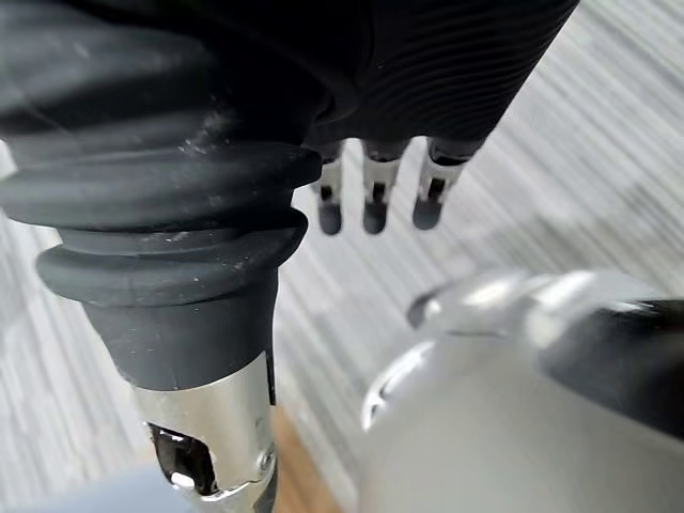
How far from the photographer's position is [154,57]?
39 mm

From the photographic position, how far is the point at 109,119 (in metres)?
0.042

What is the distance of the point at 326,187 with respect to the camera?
0.492 feet

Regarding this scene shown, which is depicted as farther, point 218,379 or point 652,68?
point 652,68

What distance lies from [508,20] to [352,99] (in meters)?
0.034

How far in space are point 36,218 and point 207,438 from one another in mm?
50

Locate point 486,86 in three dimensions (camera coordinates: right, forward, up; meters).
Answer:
(0.039, 0.082, 0.046)

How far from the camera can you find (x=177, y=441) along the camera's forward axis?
0.064 metres

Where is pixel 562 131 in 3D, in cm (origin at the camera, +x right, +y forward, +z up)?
(37.8, 53.4, 22.5)

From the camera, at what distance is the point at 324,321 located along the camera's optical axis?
67.6cm

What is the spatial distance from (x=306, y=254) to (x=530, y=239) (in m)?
0.418

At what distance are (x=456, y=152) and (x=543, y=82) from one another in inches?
23.32

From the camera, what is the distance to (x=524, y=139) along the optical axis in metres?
0.554

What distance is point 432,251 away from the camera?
600 millimetres

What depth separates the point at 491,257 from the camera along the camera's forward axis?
56.4 cm

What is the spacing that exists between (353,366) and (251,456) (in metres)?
0.600

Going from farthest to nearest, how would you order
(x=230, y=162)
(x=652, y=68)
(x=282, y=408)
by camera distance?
(x=282, y=408) > (x=652, y=68) > (x=230, y=162)

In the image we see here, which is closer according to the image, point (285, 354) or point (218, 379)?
point (218, 379)

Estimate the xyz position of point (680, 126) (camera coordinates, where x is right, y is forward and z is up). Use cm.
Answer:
(52.3, 47.5, 21.3)

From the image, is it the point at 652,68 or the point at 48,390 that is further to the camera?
the point at 48,390

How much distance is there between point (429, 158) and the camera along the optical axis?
0.137 m

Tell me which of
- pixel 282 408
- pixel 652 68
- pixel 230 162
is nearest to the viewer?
pixel 230 162

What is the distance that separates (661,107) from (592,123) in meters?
0.093
